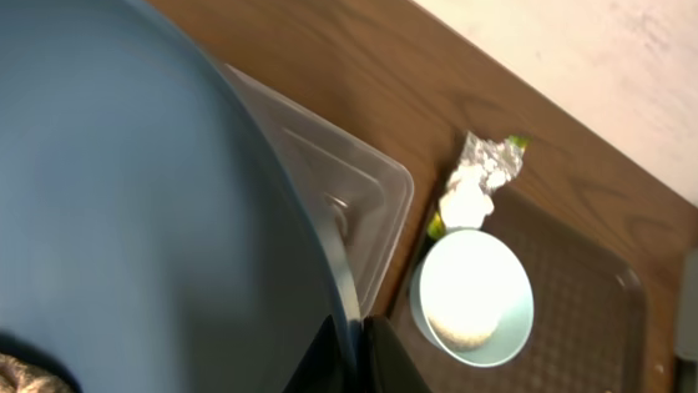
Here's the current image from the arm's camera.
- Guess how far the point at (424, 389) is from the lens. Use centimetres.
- Somewhere near 6.1 centimetres.
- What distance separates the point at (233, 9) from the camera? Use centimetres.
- About 43.9 centimetres from the camera.
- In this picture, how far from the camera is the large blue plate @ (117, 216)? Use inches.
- That's 5.0 inches.
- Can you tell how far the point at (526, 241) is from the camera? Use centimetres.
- About 46.1 centimetres.
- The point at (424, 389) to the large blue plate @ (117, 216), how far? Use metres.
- Approximately 0.108 metres.
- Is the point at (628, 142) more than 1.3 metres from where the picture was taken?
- No
